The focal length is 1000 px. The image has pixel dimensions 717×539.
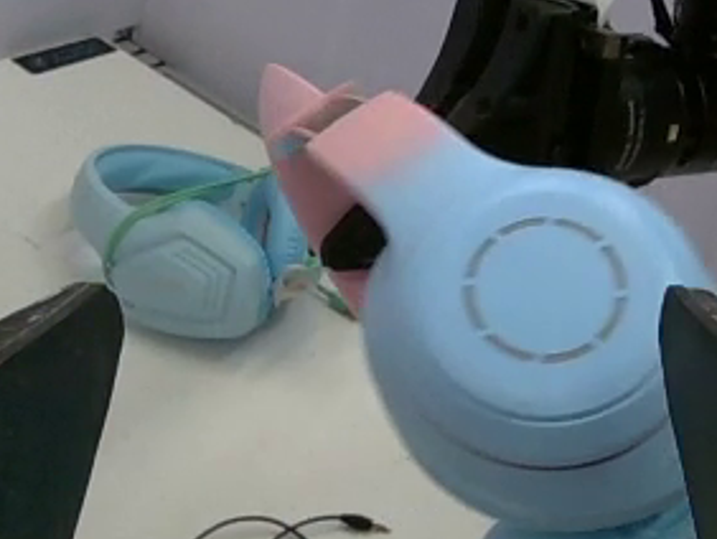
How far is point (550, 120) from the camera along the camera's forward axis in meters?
0.358

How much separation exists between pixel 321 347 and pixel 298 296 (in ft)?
0.186

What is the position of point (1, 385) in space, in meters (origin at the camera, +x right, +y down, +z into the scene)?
(-0.039, 0.013, 0.114)

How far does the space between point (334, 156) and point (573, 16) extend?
134mm

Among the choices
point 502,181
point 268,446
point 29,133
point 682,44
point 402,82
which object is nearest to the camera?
point 502,181

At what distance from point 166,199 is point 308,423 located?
188 millimetres

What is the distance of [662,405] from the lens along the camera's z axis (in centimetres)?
20.3

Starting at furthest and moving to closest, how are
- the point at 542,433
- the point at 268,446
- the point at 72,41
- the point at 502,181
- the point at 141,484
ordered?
the point at 72,41
the point at 268,446
the point at 141,484
the point at 502,181
the point at 542,433

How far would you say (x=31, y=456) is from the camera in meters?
0.123

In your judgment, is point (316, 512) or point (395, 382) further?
point (316, 512)

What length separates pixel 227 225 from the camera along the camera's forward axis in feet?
2.348

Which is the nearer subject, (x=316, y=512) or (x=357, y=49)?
(x=316, y=512)

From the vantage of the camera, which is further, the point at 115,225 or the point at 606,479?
the point at 115,225

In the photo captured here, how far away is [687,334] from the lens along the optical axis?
136 mm

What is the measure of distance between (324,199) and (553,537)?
155 millimetres

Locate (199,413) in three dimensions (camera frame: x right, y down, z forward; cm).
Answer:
(-10.7, 9.6, 69.5)

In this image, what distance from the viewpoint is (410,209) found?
23.1 centimetres

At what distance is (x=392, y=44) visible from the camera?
0.940 meters

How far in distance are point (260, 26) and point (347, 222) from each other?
706 millimetres

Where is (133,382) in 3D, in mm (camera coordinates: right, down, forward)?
(-153, 76, 701)

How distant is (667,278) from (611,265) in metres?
0.012

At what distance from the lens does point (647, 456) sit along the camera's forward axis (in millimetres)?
208

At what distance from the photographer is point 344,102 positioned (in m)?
0.293
